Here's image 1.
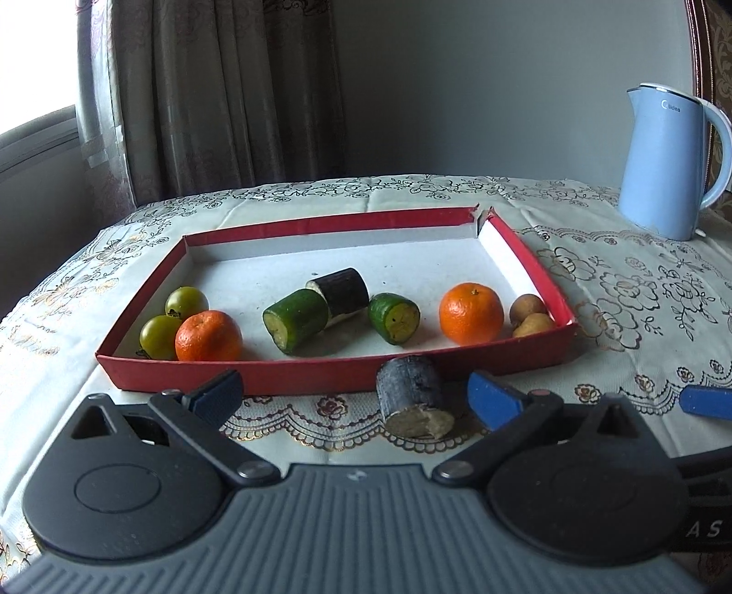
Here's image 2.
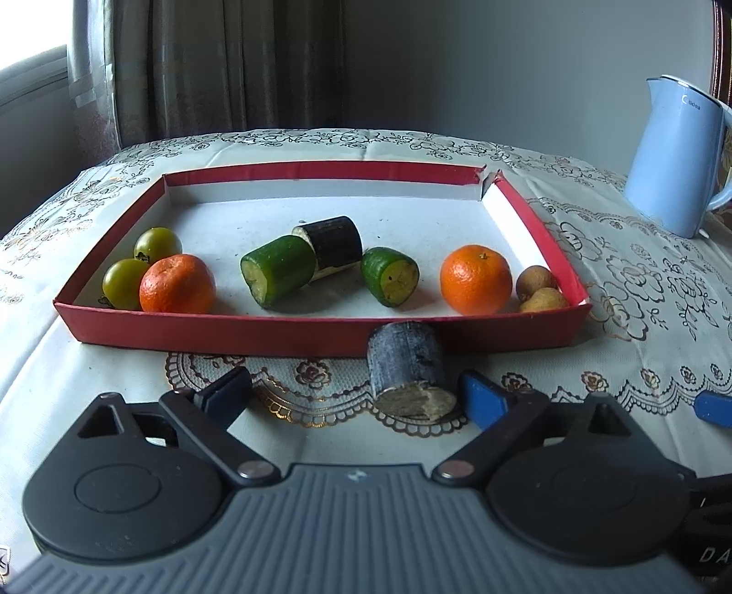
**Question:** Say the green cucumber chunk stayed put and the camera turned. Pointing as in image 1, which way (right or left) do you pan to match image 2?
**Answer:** right

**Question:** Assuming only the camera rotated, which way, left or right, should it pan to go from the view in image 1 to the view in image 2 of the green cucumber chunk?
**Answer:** right

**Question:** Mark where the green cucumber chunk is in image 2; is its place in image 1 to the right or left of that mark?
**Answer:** right

